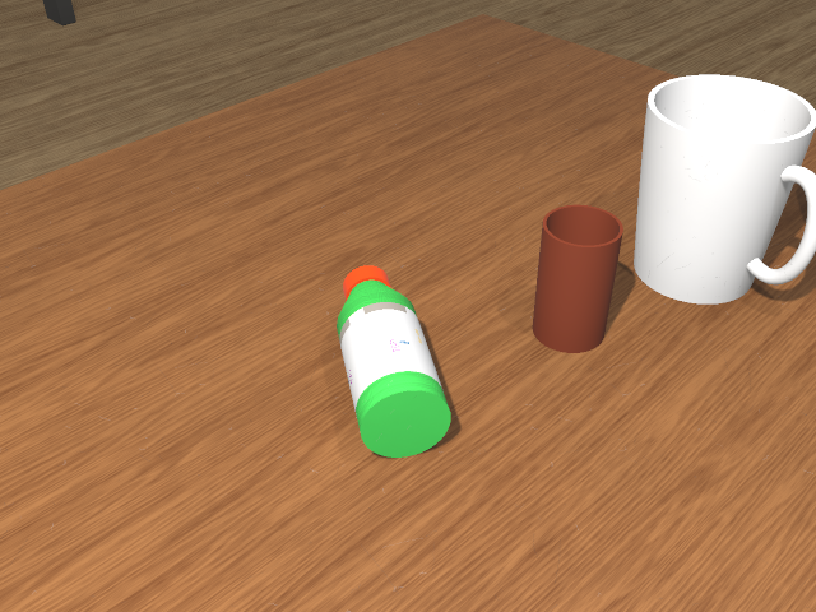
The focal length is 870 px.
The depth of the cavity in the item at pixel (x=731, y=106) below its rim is 0.117 meters.
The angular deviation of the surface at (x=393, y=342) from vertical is 87 degrees.
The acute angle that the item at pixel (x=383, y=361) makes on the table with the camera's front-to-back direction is 11 degrees.
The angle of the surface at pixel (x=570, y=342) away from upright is 1 degree.
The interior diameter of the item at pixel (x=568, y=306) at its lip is 0.042 meters.
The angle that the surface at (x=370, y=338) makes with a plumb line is 65 degrees.
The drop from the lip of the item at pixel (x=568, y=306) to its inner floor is 0.075 meters.
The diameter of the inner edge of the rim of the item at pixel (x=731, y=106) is 0.092 meters.
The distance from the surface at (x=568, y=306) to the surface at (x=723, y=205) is 0.113 meters.
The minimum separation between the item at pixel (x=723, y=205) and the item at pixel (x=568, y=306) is 0.047 meters.
